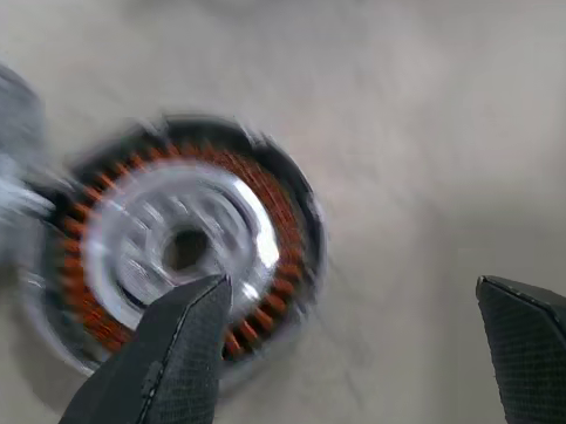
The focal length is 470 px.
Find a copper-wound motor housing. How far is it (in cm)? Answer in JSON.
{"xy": [184, 198], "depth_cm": 16.1}
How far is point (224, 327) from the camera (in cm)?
11.4
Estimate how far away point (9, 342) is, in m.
0.141
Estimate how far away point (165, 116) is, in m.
0.171
